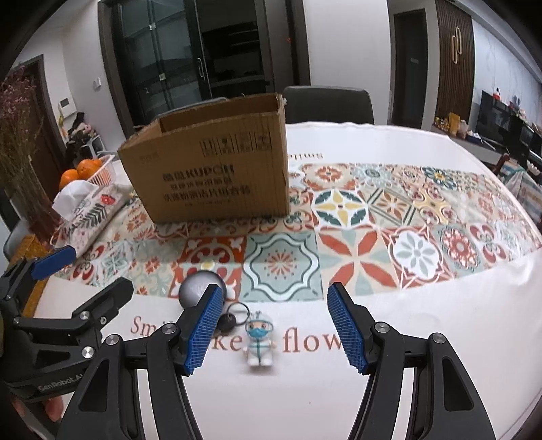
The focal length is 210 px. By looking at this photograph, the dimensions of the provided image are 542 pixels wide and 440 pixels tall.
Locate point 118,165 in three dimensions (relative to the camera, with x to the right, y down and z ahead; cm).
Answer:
(-62.1, -27.2, 62.9)

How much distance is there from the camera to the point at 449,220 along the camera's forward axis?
0.260 meters

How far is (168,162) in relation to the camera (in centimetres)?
23.1

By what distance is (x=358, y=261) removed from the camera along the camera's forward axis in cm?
23.5

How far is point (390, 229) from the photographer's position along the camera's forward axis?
26.2 cm

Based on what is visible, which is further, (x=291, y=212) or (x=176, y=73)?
(x=176, y=73)

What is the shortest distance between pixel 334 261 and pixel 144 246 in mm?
285

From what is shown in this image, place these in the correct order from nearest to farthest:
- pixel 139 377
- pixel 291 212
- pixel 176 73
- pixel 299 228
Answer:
pixel 139 377, pixel 299 228, pixel 291 212, pixel 176 73

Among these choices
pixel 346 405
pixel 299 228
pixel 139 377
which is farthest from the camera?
pixel 299 228

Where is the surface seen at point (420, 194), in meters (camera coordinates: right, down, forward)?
(0.268, -0.071, 0.311)

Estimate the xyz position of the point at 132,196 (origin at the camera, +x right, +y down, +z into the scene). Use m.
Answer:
(-0.339, -0.087, 0.412)

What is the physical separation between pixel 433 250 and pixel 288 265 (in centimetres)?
20.4

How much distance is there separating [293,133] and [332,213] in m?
0.352

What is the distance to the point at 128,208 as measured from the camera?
0.378 m

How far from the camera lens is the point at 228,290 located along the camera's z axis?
0.226 m

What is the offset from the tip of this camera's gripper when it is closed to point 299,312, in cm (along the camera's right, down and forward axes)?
(2.5, 4.4, 7.1)

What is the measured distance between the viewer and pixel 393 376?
0.157 ft

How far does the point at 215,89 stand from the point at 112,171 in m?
2.991

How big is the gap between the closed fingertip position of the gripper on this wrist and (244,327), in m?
0.093

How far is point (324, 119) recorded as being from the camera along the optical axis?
718 mm

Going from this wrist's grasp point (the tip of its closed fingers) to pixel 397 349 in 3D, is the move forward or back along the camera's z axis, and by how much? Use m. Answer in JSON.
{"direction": "back", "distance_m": 0.069}

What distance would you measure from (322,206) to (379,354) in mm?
264

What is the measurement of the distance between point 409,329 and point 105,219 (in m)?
0.532

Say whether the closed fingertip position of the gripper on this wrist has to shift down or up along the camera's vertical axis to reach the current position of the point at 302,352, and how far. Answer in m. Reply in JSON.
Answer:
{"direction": "down", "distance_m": 0.075}

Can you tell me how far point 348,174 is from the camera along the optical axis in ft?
1.211

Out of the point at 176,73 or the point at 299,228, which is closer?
the point at 299,228

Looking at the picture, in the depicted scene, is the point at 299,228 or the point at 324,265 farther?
the point at 299,228
